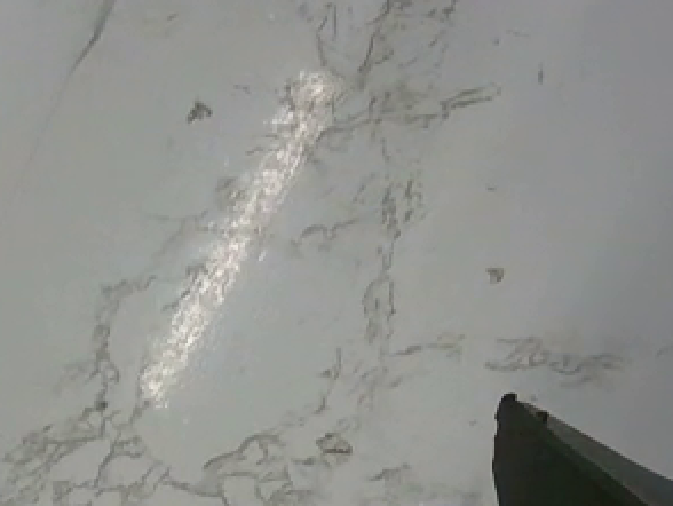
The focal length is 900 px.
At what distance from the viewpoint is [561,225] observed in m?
0.287

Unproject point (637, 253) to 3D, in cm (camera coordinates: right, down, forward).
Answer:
(9.1, 0.0, 28.1)

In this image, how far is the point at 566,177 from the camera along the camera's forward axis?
0.937ft

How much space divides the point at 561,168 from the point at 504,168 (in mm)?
17

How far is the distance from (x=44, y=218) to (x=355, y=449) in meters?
0.151

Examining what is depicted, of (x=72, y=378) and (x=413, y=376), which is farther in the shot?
(x=72, y=378)

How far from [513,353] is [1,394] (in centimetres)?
20.8

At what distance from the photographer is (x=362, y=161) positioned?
1.001ft

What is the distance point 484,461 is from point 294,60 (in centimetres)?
14.9

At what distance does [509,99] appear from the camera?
28.9 cm

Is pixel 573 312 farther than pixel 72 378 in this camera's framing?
No

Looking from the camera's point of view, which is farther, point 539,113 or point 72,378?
point 72,378

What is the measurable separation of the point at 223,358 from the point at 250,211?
55 mm

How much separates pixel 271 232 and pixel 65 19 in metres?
0.116

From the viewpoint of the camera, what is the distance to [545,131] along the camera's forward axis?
0.287 m

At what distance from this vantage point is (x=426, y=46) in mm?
296

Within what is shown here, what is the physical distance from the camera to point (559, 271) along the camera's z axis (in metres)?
0.288

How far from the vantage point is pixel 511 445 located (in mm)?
142

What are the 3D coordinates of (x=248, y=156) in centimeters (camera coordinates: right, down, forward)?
(-3.2, -3.4, 31.7)

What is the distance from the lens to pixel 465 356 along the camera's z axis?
0.299 metres

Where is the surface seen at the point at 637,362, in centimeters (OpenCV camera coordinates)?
(9.2, 3.4, 28.3)
